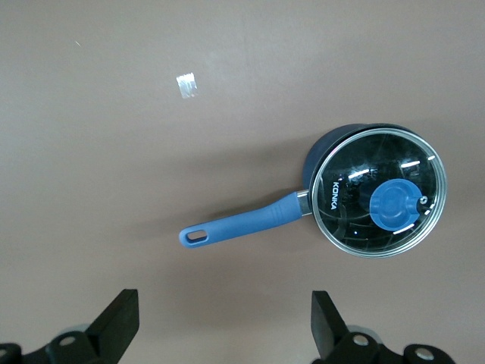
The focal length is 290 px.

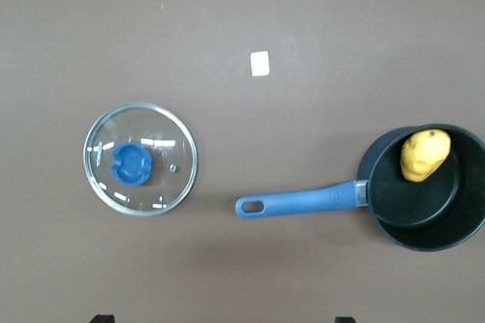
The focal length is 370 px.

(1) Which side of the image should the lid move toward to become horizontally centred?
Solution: right
